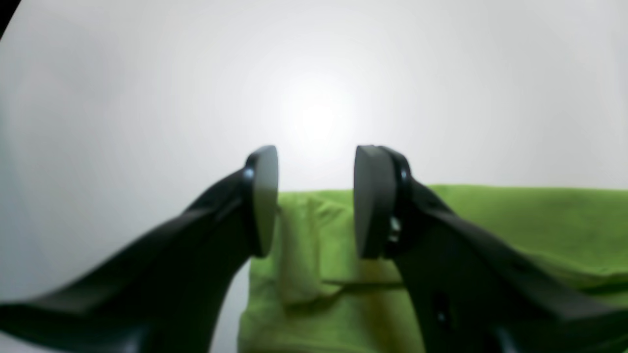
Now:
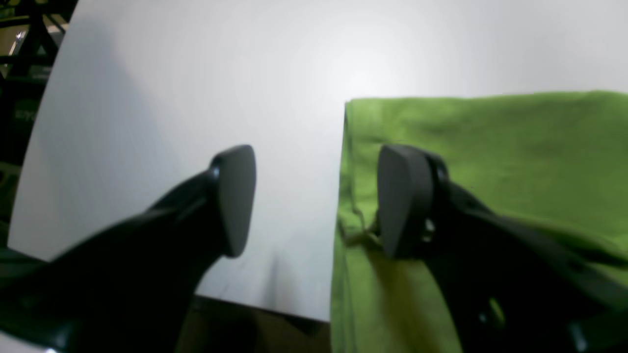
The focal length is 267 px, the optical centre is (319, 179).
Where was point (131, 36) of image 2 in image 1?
[28, 95]
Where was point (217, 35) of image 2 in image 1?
[126, 107]
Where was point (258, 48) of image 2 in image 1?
[170, 127]
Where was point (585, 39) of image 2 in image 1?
[481, 157]
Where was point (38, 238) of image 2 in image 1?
out of view
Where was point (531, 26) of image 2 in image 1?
[435, 137]
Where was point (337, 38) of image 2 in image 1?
[254, 126]
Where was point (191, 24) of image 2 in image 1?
[98, 91]
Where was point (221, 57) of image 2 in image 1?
[127, 133]
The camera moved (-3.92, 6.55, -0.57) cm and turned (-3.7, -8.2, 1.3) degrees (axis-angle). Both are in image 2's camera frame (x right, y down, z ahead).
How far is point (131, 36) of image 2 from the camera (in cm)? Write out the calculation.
In image 1: (28, 95)
Lens distortion: too large to triangulate
Depth by eye ≈ 29.2 cm
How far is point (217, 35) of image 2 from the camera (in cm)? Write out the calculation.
In image 1: (126, 107)
Lens distortion: small
Corrected for the turn = (126, 107) rotated by (3.7, 8.2, -1.3) degrees = (175, 99)
Shift in y = 99 − 35 = 64 px
Pixels from centre = 99 − 179 = -80 px
Depth = (focal length × move down − pixels from centre × move ahead) / shift = (267 × 6.55 − (-80) × (-0.57)) / 64 = (1748.85 − 45.6) / 64 = 1703.25 / 64 = 26.6 cm
